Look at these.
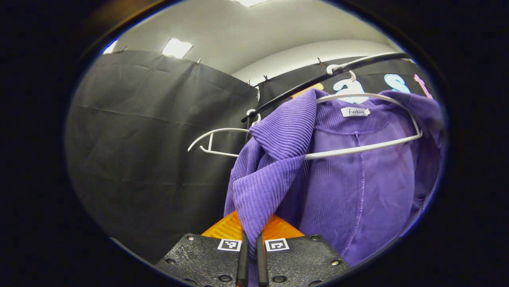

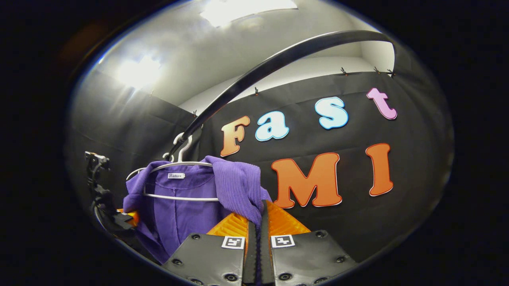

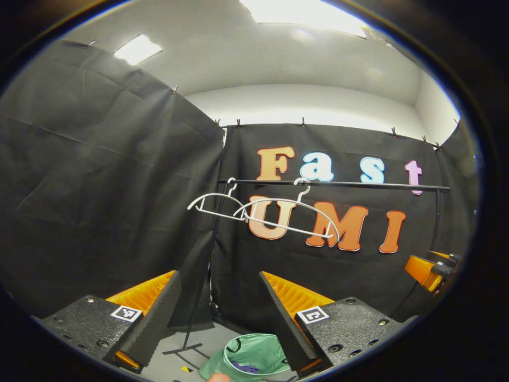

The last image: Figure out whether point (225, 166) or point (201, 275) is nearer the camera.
Point (201, 275)

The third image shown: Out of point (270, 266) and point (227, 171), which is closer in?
Point (270, 266)

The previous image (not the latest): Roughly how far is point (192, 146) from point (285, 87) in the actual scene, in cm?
111.1 centimetres

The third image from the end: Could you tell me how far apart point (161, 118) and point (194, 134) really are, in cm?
23.0 centimetres

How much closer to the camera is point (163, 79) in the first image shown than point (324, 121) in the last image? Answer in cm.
57.3 centimetres

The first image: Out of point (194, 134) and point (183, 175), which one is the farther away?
Point (194, 134)

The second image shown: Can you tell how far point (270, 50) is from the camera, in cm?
171.9 centimetres

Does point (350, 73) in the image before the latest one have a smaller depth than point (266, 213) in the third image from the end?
No

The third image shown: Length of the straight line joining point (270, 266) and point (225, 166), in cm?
88.1 centimetres

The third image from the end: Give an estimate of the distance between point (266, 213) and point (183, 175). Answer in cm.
63.3 centimetres

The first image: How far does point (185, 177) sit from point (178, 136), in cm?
25.1 centimetres

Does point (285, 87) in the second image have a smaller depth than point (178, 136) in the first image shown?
No

